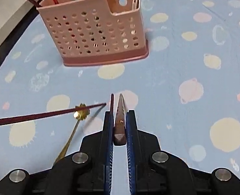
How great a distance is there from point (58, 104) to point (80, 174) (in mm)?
307

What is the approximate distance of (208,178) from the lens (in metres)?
0.072

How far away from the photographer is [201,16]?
1.433 ft

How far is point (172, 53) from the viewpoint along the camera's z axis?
1.254ft

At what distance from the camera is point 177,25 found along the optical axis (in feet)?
1.424

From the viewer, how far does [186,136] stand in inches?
10.77

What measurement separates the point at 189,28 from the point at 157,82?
0.173 m

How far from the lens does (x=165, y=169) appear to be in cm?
7.3

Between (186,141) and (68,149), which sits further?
(68,149)

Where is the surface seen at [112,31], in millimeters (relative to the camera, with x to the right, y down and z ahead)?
(-14, -117, 349)

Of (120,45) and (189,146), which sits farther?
(120,45)

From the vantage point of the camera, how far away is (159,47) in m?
0.400

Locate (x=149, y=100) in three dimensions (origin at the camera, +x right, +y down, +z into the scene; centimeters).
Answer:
(4.7, 0.5, 32.8)

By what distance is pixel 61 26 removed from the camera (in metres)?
0.351

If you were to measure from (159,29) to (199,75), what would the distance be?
0.548ft

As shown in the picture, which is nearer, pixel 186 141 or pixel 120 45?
pixel 186 141

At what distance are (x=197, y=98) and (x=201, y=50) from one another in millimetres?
116
